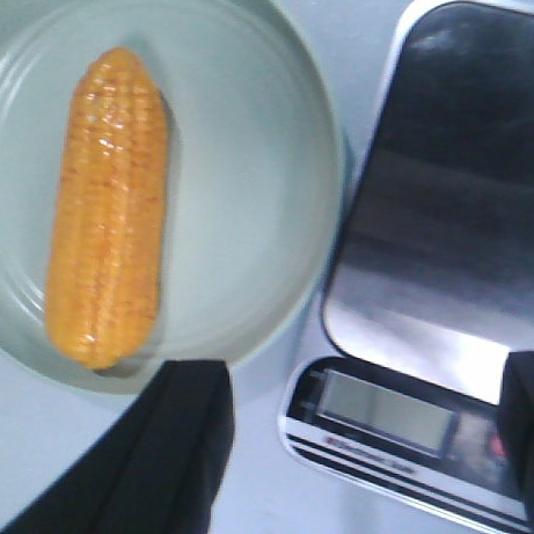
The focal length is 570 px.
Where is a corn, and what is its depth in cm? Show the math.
Location: (102, 293)
Opposite edges: (96, 368), (119, 47)
Apparent size = √((119 − 96)² + (368 − 47)²) = 322 px
Actual size ≈ 13.4 cm
Distance from the camera = focal length × actual size / apparent size = 570 × 13.4 / 322 = 23.7 cm
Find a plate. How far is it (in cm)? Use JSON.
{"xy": [256, 146], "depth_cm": 25.9}
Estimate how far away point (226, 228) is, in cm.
26.4
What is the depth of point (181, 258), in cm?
26.9
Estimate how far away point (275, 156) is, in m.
0.26
